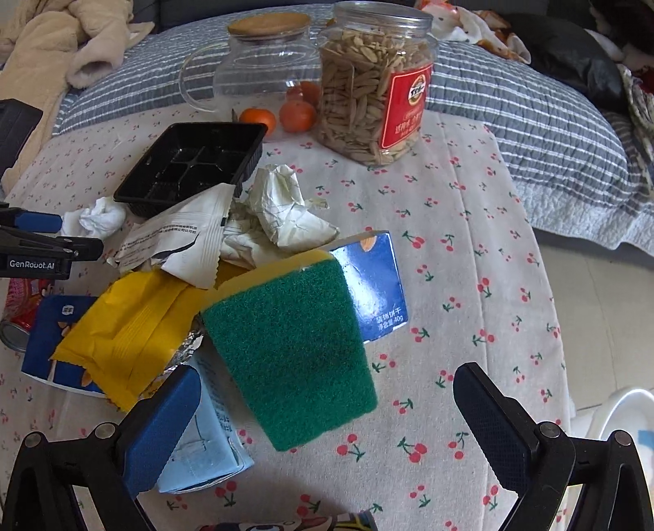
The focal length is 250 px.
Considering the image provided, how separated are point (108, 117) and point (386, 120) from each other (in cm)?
45.2

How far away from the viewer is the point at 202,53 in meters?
0.34

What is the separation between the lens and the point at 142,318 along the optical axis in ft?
0.41

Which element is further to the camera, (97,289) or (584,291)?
(584,291)

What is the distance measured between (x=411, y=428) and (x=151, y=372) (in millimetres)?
140

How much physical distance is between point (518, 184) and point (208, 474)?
0.54 meters

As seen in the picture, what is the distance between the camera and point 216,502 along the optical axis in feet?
0.41

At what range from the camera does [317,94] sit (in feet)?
0.87

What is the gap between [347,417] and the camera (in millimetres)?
134

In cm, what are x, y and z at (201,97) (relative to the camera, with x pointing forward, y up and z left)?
(34.5, 25.3, 18.0)

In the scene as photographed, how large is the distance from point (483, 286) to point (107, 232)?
31.7 centimetres

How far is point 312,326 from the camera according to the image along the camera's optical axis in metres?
0.12

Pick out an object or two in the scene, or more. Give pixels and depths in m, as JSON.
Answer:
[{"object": "green sponge", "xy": [290, 351], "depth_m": 0.115}]

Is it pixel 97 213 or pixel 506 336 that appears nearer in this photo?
pixel 506 336

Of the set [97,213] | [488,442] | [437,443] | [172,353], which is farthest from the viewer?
[97,213]

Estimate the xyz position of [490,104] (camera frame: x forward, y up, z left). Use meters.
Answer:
(0.320, 0.235, -0.225)

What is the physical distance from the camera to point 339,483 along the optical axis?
13.4 cm

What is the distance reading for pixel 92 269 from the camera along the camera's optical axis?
0.673 ft
